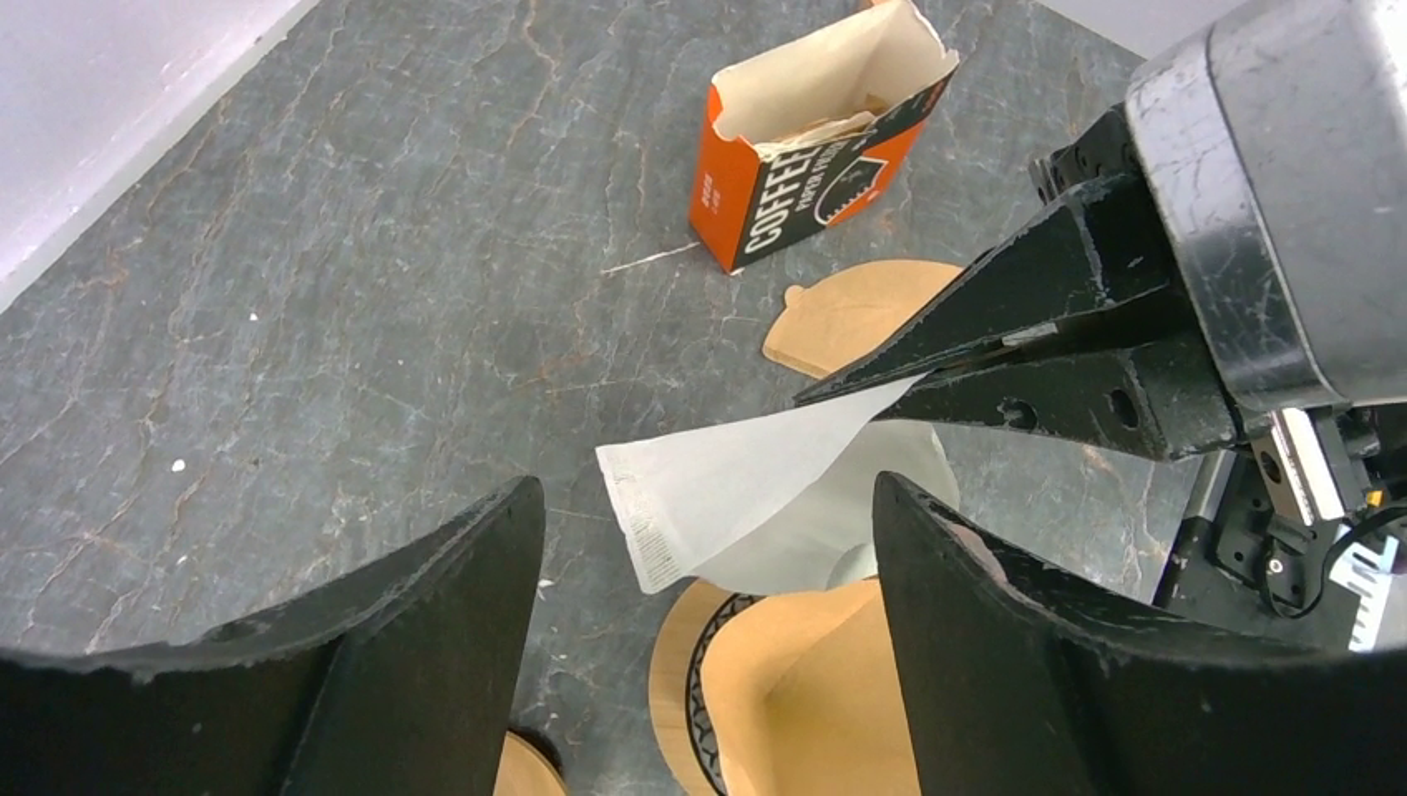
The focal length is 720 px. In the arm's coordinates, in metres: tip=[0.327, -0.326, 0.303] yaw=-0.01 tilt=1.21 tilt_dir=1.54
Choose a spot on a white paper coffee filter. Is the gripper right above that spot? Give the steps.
White paper coffee filter: at (747, 490)
Where the gripper would land: (678, 590)
Gap right in the image ≈ 0.013 m
Gap up in the image ≈ 0.009 m
Image right, in the arm's axes = (cos(yaw), sin(yaw)) = (cos(-0.01), sin(-0.01)) = (1.000, -0.010)
Image up, in the arm's axes = (-sin(yaw), cos(yaw)) = (0.010, 1.000)
Move = gap right · image right + gap up · image up = 0.013 · (1.000, -0.010) + 0.009 · (0.010, 1.000) = (0.013, 0.009) m
New position = tip + move = (0.327, -0.326) + (0.013, 0.009) = (0.340, -0.317) m
Distance to move = √(0.013² + 0.009²) = 0.016 m
Lined up (within 0.02 m)? 0.016 < 0.02, so yes
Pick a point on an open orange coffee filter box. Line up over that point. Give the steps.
Open orange coffee filter box: at (813, 150)
Where the gripper would land: (678, 590)
Gap right in the image ≈ 0.066 m
Gap up in the image ≈ 0.216 m
Image right, in the arm's axes = (cos(yaw), sin(yaw)) = (cos(-0.01), sin(-0.01)) = (1.000, -0.010)
Image up, in the arm's axes = (-sin(yaw), cos(yaw)) = (0.010, 1.000)
Move = gap right · image right + gap up · image up = 0.066 · (1.000, -0.010) + 0.216 · (0.010, 1.000) = (0.068, 0.215) m
New position = tip + move = (0.327, -0.326) + (0.068, 0.215) = (0.395, -0.111) m
Distance to move = √(0.068² + 0.215²) = 0.225 m
Lined up already (within 0.02 m)? 0.225 ≥ 0.02, so no
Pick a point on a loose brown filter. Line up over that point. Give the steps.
Loose brown filter: at (847, 315)
Where the gripper would land: (678, 590)
Gap right in the image ≈ 0.110 m
Gap up in the image ≈ 0.179 m
Image right, in the arm's axes = (cos(yaw), sin(yaw)) = (cos(-0.01), sin(-0.01)) = (1.000, -0.010)
Image up, in the arm's axes = (-sin(yaw), cos(yaw)) = (0.010, 1.000)
Move = gap right · image right + gap up · image up = 0.110 · (1.000, -0.010) + 0.179 · (0.010, 1.000) = (0.112, 0.178) m
New position = tip + move = (0.327, -0.326) + (0.112, 0.178) = (0.439, -0.148) m
Distance to move = √(0.112² + 0.178²) = 0.210 m
Lined up already (within 0.02 m)? 0.210 ≥ 0.02, so no
